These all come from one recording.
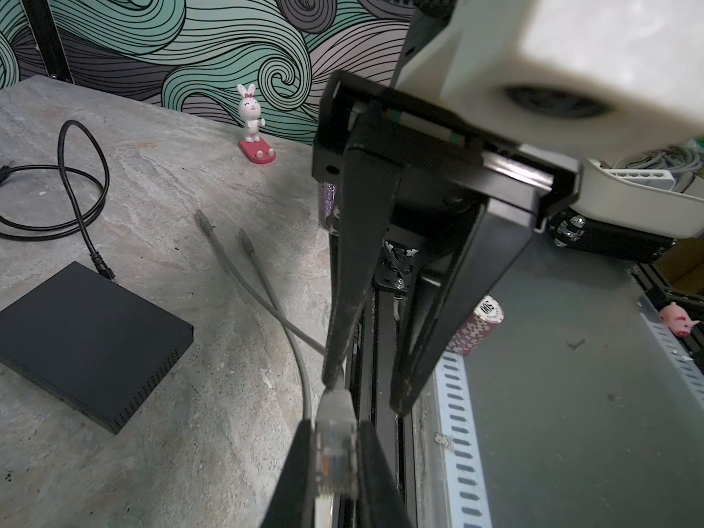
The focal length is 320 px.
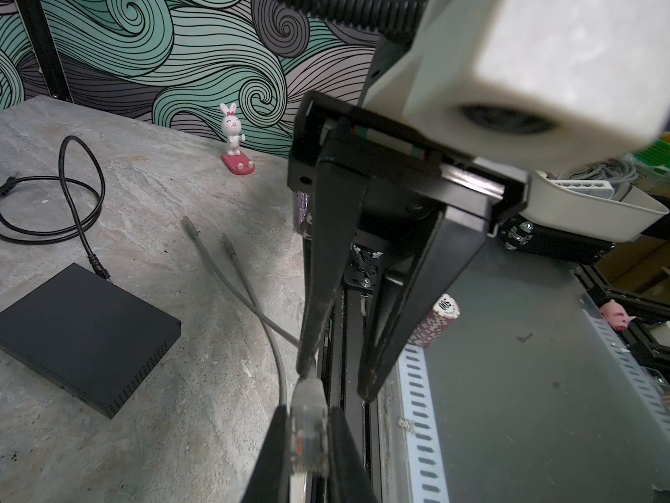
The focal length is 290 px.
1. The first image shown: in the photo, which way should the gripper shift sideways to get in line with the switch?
left
